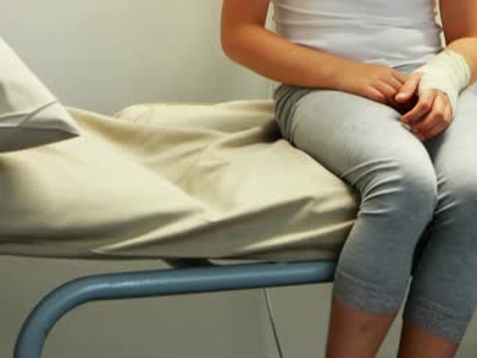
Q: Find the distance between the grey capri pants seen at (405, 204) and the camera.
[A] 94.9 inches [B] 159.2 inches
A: [A]
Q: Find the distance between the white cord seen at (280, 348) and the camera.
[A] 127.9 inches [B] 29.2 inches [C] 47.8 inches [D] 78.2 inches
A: [A]
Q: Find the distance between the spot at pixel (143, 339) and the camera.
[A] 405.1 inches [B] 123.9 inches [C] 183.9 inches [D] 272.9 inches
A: [B]
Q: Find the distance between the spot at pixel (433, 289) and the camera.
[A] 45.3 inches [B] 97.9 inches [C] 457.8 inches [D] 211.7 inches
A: [B]
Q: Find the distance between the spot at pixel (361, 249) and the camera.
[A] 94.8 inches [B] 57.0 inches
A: [A]
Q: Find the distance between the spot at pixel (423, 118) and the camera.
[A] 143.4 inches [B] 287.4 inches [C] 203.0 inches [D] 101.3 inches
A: [D]
